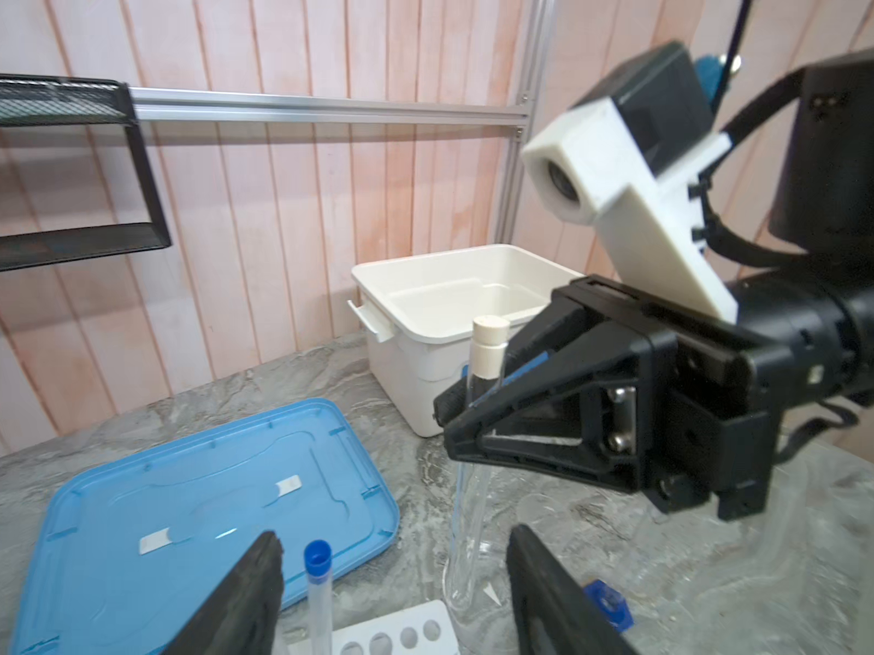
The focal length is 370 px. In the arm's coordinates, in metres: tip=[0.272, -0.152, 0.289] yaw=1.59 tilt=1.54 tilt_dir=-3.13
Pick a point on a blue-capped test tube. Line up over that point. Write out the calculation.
Blue-capped test tube: at (318, 551)
Where the gripper would land: below the picture
Error right in the picture: about -0.042 m
Error up in the picture: about 0.075 m
Picture right, in the arm's axes = (cos(yaw), sin(yaw)) = (cos(1.59), sin(1.59)) = (-0.019, 1.000)
Picture up, in the arm's axes = (-sin(yaw), cos(yaw)) = (-1.000, -0.019)
Move = error right * picture right + error up * picture up = -0.042 * (-0.019, 1.000) + 0.075 * (-1.000, -0.019) = (-0.074, -0.043) m
Target = tip + move = (0.272, -0.152) + (-0.074, -0.043) = (0.198, -0.195) m
Distance to move = sqrt((-0.074)^2 + (-0.043)^2) = 0.086 m
Lined up already (within 0.02 m)? 0.086 >= 0.02, so no
